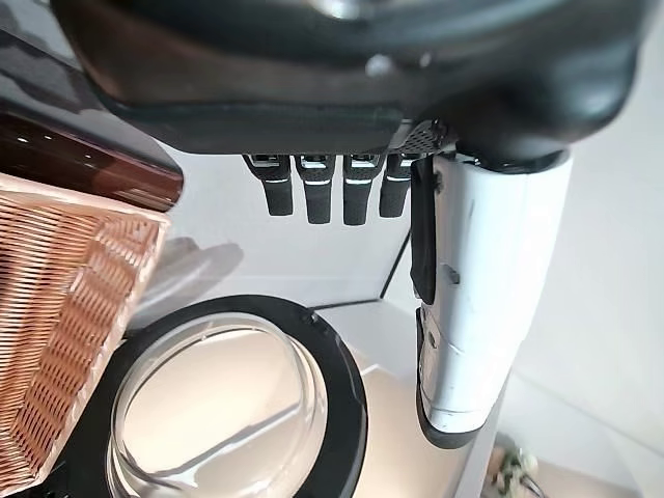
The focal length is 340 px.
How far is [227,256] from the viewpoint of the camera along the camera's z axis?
0.976 m

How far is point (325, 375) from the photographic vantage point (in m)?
0.502

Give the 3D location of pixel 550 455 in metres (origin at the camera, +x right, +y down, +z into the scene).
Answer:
(0.711, 0.718, 1.143)

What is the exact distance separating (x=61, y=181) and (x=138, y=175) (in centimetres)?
6.1

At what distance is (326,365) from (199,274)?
0.571 m

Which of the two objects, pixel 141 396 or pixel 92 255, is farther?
pixel 141 396

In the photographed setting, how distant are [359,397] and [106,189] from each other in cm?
39.6

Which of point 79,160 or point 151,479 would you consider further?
point 151,479

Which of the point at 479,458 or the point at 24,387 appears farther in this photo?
the point at 479,458

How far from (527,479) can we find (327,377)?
1.024 metres

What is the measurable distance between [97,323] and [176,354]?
193mm

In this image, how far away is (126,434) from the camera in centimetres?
43.6

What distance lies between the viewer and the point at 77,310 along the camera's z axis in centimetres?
35.6

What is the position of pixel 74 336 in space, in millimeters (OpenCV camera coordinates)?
(-286, 99, 362)

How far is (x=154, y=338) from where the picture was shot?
1.624ft

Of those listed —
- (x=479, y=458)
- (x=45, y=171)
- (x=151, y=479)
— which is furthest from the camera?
(x=479, y=458)

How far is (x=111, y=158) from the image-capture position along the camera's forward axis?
320 mm

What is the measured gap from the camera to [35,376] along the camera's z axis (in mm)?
376

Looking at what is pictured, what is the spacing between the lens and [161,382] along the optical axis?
1.648 ft

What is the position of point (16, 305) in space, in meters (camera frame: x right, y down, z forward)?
(-0.315, 0.059, 0.325)

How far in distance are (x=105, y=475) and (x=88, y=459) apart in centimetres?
2.9

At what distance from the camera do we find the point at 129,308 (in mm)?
351

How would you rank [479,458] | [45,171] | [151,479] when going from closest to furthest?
[45,171] → [151,479] → [479,458]
